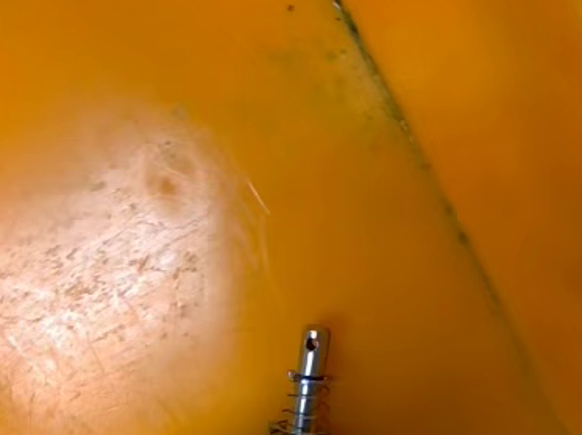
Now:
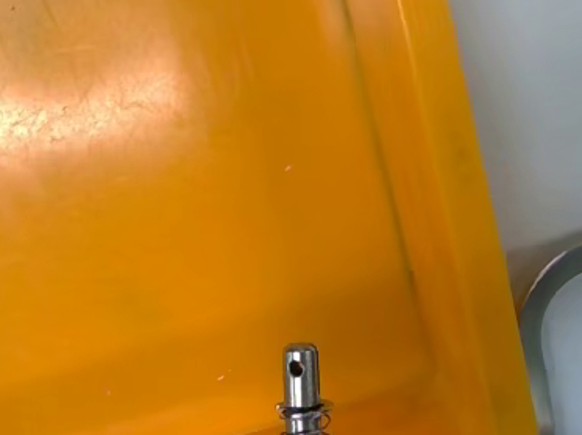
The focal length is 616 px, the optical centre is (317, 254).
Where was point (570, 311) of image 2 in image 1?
out of view
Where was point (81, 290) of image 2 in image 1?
out of view
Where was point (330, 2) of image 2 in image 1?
[451, 264]
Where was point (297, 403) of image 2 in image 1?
moved
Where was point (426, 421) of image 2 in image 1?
out of view
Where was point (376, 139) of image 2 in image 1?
out of view
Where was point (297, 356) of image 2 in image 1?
moved
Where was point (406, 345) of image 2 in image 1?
out of view
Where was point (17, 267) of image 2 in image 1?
out of view
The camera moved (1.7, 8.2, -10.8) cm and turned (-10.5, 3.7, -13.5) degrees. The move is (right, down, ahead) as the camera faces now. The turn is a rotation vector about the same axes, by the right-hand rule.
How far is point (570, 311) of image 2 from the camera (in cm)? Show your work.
Match in image 1: out of view, so can't triangulate
Depth ~ 27.7 cm
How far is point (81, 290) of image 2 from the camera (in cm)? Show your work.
Match in image 1: out of view, so can't triangulate
Depth ~ 25.8 cm
